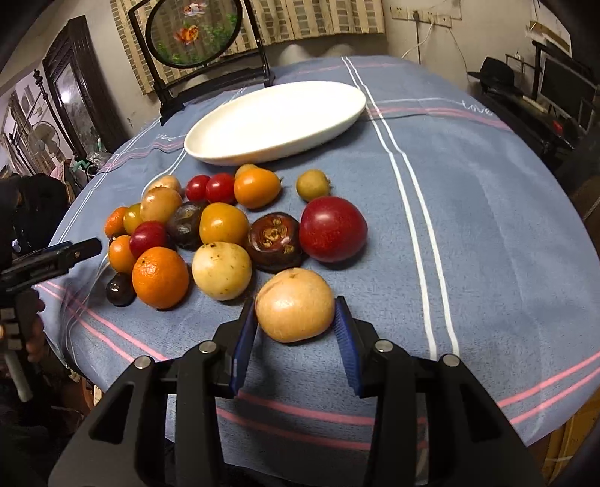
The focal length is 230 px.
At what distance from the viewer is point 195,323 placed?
5.33 inches

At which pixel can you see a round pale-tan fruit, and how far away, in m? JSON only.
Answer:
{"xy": [295, 304], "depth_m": 0.102}

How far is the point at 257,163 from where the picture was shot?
0.224m

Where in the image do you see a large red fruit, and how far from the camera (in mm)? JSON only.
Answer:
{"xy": [333, 229], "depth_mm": 127}

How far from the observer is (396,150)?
8.19 inches

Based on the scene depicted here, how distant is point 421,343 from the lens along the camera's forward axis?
10.1cm

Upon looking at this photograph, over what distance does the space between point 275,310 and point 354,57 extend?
2.521 feet

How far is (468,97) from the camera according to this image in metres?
0.276

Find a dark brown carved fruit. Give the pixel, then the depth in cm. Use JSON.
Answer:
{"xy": [275, 240], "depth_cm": 14.7}

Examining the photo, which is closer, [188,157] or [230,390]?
[230,390]

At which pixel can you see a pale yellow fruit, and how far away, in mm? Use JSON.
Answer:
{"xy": [221, 270], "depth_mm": 128}

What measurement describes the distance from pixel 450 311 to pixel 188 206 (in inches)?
8.51

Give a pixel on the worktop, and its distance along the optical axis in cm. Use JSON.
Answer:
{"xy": [469, 210], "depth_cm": 14.3}

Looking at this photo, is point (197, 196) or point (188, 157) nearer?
point (197, 196)

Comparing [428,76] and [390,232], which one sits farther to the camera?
[428,76]

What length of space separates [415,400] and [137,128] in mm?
1971

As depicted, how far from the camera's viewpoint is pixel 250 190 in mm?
180

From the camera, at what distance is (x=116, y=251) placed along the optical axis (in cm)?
16.6

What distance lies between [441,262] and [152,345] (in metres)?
0.203

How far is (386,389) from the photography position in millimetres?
55

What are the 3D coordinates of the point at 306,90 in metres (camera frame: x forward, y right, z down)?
(0.332, 0.017, -0.267)

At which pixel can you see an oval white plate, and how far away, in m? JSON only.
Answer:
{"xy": [276, 122], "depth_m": 0.300}

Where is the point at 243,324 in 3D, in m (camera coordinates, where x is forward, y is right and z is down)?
(0.091, -0.023, 0.033)
